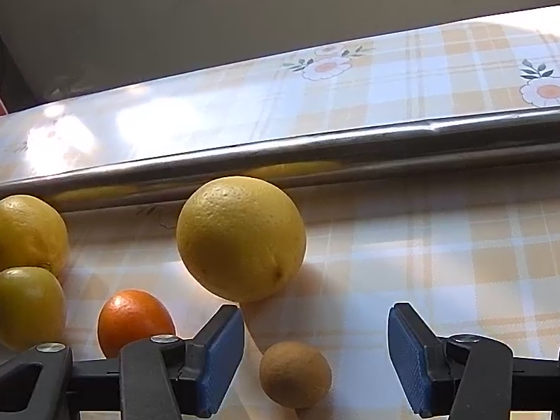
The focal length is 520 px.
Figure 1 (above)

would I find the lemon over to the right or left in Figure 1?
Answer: left
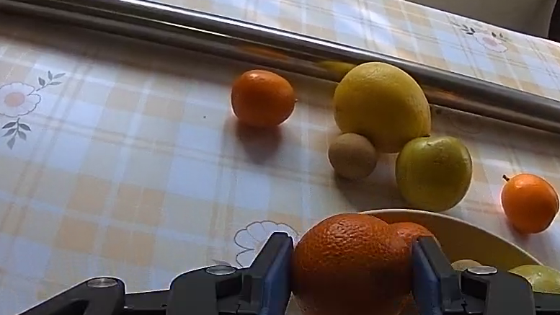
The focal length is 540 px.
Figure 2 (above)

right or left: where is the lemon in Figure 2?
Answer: right
